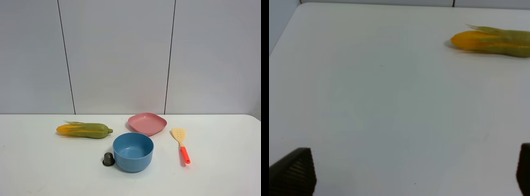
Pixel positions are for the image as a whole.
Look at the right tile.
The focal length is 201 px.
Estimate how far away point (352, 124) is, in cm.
33.5
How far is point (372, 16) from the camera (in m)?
0.542
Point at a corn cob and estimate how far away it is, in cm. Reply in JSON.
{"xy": [491, 40], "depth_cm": 43.0}
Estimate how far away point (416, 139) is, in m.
0.317
